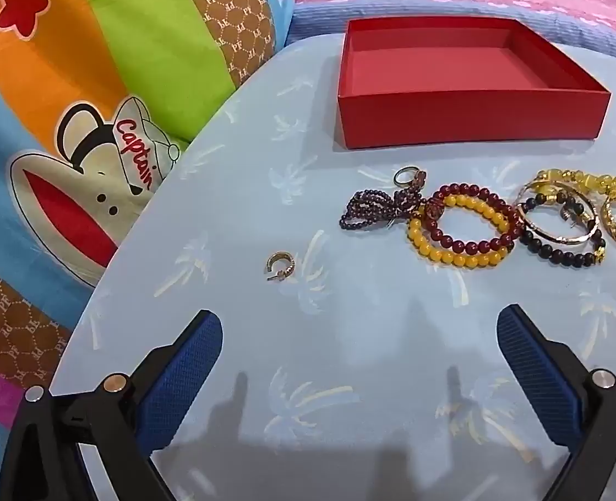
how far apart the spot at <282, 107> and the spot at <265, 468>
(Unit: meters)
That's roughly 0.320 m.
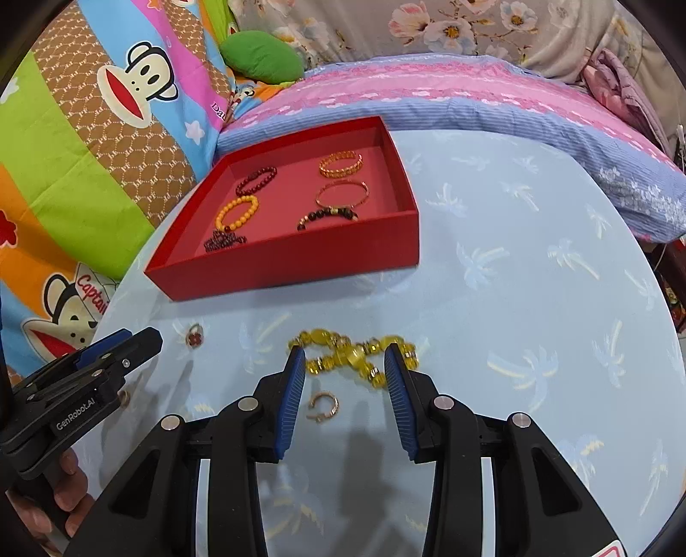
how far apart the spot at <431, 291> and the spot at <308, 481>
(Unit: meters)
That's roughly 0.147 m.
